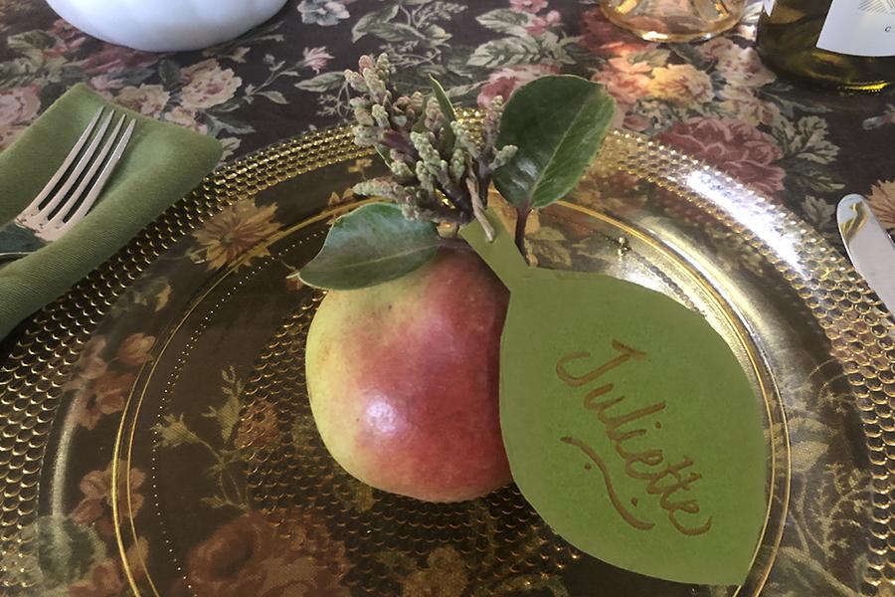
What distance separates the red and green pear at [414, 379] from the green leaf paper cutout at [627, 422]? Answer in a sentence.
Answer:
The distance of the red and green pear at [414, 379] from the green leaf paper cutout at [627, 422] is about 0.061 m.
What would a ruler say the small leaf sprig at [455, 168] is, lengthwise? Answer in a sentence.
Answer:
The longest side of the small leaf sprig at [455, 168] is approximately 0.102 m.
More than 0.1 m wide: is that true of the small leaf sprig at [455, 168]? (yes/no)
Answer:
no
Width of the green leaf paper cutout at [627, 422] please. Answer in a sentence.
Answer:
The true width of the green leaf paper cutout at [627, 422] is 0.070 m.
